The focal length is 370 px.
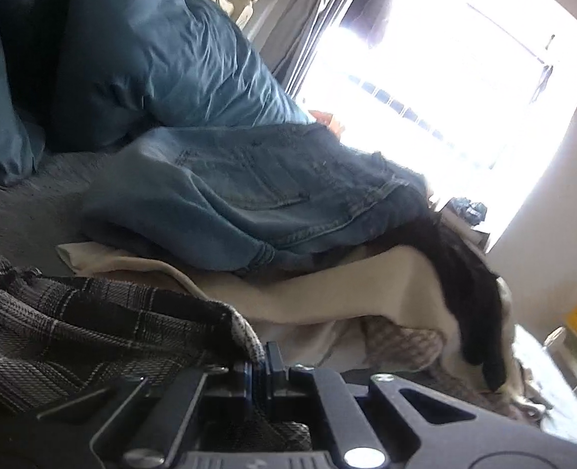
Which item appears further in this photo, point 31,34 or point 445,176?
point 445,176

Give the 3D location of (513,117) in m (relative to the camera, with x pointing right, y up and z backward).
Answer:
(1.631, 0.861, -2.225)

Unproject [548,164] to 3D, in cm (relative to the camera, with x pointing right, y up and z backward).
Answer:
(156.4, 44.5, -179.7)

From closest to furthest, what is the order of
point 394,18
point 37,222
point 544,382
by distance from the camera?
1. point 37,222
2. point 544,382
3. point 394,18

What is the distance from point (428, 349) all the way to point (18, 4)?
0.578 m

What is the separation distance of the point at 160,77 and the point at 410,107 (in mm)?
2306

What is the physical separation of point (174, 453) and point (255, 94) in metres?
0.717

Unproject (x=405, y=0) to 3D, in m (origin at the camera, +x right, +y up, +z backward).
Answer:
(0.829, 1.597, -2.077)

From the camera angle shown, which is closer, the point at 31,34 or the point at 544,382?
the point at 31,34

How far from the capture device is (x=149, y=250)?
10.43 inches

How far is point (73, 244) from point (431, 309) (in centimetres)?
32.3

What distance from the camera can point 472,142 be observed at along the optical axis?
2376 millimetres

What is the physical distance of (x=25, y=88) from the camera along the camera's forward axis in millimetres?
350

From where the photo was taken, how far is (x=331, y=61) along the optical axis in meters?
2.279

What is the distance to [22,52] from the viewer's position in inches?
12.64

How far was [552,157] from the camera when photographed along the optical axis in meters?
1.783

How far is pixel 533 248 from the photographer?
1.890m

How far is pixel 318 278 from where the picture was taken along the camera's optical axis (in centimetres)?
30.5

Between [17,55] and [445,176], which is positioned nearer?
[17,55]

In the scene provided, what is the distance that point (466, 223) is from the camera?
211.5 centimetres

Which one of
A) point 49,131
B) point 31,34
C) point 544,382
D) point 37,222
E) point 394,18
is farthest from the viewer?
point 394,18

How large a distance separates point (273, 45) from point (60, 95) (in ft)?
5.656

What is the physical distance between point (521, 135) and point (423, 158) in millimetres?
799
